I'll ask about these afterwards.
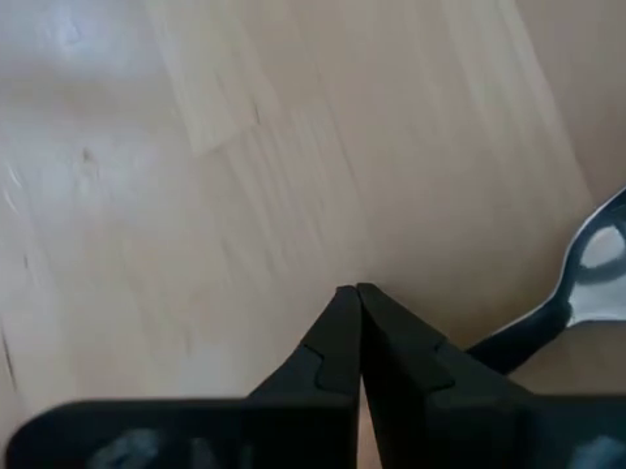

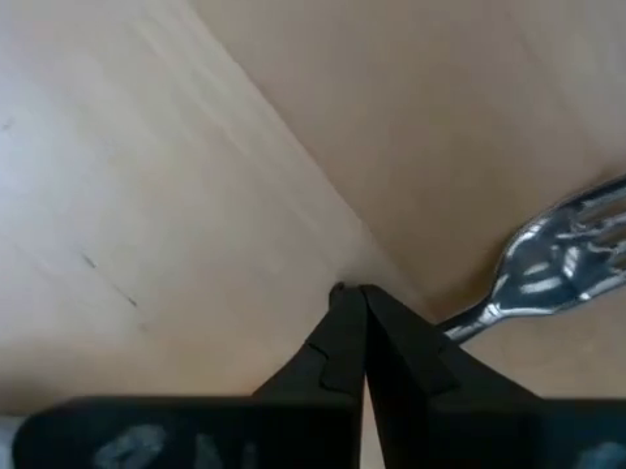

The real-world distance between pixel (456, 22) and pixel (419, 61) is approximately 0.9cm.
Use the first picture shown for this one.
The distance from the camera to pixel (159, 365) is 12.2cm.
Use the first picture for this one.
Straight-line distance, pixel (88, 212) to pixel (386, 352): 9.8cm.
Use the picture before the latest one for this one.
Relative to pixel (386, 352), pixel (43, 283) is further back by 6.2cm.
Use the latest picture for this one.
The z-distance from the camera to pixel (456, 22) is 7.0cm.
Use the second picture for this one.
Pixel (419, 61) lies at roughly 7.4cm from the camera.
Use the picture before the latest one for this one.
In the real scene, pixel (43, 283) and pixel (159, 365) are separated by 5.1cm, point to point.
